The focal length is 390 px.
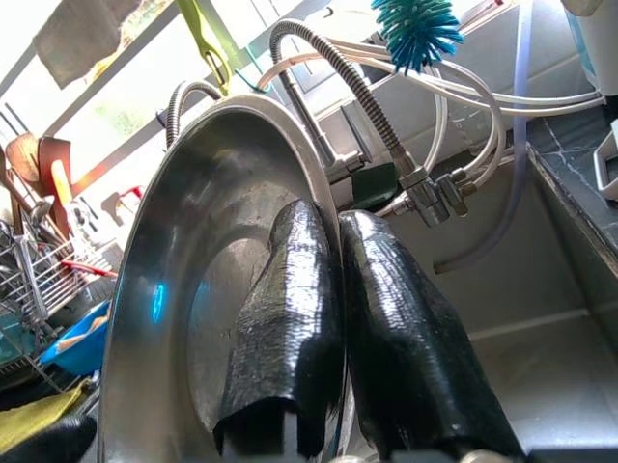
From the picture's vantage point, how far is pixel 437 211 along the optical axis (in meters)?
0.337

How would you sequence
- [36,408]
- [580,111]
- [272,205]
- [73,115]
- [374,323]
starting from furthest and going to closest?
[73,115]
[36,408]
[580,111]
[272,205]
[374,323]

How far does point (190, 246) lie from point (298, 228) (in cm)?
16.2

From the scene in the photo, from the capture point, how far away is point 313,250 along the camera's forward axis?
72 millimetres

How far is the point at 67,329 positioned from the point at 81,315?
0.033 m

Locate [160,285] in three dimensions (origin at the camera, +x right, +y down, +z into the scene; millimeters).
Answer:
(-90, 36, 232)

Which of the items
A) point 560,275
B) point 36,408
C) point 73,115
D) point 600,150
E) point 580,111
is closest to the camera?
point 600,150

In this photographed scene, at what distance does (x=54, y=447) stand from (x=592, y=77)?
46.2 centimetres

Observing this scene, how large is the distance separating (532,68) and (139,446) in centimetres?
47.9

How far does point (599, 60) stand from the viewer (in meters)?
0.298

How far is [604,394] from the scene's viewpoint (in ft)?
1.254

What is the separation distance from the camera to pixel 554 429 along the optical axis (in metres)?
0.381

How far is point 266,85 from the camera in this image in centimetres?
48.6

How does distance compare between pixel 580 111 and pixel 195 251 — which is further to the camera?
pixel 580 111

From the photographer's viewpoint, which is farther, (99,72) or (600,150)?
(99,72)

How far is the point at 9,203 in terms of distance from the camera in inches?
26.31

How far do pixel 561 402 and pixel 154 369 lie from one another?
0.411 meters

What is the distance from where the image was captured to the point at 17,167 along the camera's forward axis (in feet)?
2.265

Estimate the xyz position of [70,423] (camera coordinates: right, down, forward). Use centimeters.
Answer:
(-11.9, 10.0, 19.1)

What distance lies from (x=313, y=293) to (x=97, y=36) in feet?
2.366

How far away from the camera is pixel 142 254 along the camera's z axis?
0.229 metres

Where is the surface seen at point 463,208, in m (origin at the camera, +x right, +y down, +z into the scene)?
(0.137, -0.015, 0.336)

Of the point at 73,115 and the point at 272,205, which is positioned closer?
the point at 272,205
